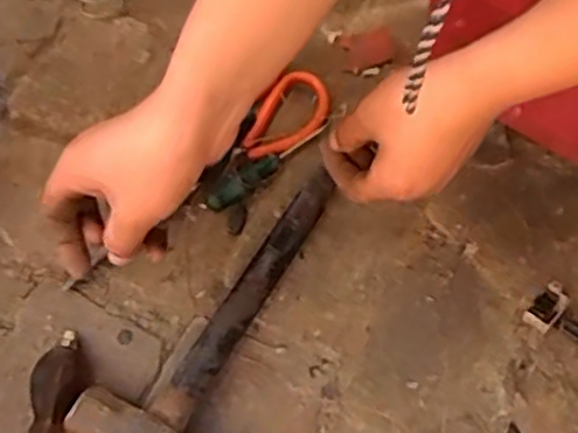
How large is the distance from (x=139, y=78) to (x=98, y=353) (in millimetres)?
242

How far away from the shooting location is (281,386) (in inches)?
20.03

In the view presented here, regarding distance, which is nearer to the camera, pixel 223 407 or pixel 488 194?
pixel 223 407

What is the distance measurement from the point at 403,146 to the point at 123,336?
247 mm

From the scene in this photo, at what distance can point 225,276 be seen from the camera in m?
0.547

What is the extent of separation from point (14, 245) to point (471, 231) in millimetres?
347

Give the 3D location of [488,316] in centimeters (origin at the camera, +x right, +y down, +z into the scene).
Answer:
(14.8, 7.4, 54.7)

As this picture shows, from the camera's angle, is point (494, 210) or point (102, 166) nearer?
point (102, 166)

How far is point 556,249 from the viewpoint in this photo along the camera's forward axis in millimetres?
565

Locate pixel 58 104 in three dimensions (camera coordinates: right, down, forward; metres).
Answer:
(-0.191, -0.093, 0.614)

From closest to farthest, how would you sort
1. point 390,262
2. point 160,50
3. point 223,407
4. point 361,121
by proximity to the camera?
point 361,121
point 223,407
point 390,262
point 160,50

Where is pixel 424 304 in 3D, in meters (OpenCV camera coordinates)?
(0.101, 0.065, 0.548)

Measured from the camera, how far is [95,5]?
67.1 cm

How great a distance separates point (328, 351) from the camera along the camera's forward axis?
1.708ft

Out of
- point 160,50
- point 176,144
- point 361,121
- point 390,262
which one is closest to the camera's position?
point 176,144

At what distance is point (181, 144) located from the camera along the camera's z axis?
14.67 inches

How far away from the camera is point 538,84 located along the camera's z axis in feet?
1.173

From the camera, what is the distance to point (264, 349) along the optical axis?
20.42 inches

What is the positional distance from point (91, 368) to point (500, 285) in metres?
0.301

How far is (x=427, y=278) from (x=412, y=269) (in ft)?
0.044

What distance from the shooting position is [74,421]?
45.6 cm

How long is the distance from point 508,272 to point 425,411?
0.131 m
